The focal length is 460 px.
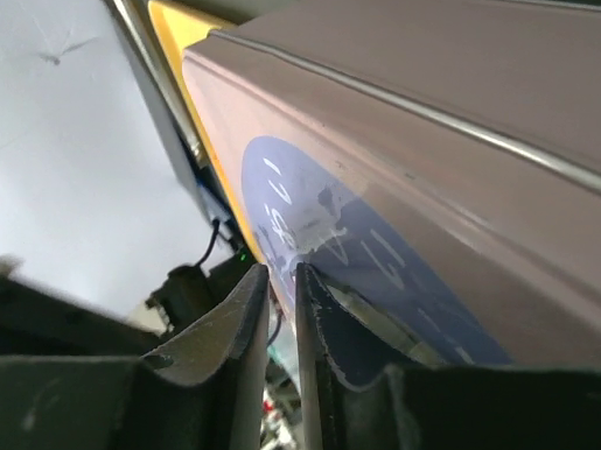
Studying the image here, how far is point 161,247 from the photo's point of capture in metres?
0.924

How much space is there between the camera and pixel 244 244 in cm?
65.2

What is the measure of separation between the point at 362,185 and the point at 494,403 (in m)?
0.053

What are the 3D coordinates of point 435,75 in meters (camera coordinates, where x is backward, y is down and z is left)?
(-0.083, -0.028, -0.025)

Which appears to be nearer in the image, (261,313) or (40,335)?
(261,313)

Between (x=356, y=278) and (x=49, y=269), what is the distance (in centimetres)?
87.0

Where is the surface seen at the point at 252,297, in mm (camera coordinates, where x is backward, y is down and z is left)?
(-110, 17, 11)

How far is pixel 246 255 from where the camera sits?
0.629m

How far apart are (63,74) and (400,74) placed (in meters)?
0.754

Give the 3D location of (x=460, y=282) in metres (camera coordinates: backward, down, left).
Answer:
(-0.071, 0.009, -0.025)

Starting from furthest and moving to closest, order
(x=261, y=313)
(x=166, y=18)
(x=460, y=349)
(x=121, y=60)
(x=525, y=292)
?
(x=121, y=60), (x=166, y=18), (x=261, y=313), (x=460, y=349), (x=525, y=292)

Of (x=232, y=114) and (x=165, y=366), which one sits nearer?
(x=165, y=366)

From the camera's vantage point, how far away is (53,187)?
770 mm

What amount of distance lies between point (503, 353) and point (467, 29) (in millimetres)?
64

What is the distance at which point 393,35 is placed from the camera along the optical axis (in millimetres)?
102

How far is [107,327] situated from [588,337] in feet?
0.770

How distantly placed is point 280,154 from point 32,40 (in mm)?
723

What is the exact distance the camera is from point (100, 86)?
0.732 meters

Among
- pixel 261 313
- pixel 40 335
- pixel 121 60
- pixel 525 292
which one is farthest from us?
pixel 121 60

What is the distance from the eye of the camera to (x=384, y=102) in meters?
0.083

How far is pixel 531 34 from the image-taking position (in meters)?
0.085

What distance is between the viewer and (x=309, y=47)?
4.31 inches

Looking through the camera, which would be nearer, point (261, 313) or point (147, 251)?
point (261, 313)
